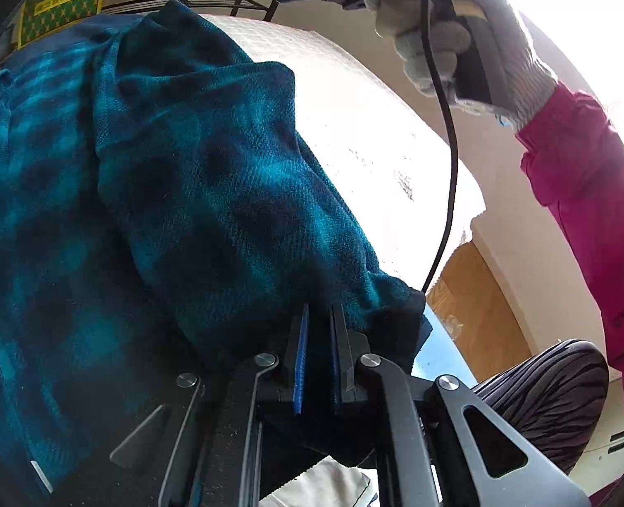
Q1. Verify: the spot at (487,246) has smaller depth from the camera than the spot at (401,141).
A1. no

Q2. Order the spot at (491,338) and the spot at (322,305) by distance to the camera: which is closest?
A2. spot at (322,305)

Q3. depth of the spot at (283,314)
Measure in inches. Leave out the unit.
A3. 4.2

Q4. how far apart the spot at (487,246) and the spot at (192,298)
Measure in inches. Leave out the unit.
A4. 43.9

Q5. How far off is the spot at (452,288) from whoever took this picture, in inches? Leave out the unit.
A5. 29.7

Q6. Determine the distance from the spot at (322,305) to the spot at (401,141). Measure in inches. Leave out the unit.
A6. 13.3

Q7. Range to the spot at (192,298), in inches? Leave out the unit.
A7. 4.0

